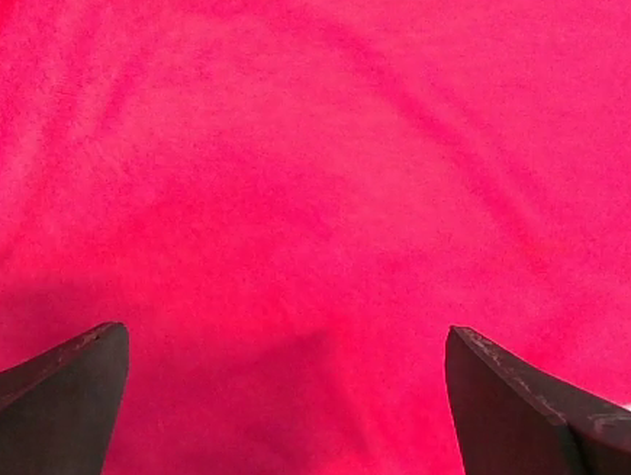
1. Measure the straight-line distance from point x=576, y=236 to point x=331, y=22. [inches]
5.7 in
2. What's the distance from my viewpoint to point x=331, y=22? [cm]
21.0 cm
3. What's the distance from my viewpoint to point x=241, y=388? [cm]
21.6 cm
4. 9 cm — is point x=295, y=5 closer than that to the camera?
no
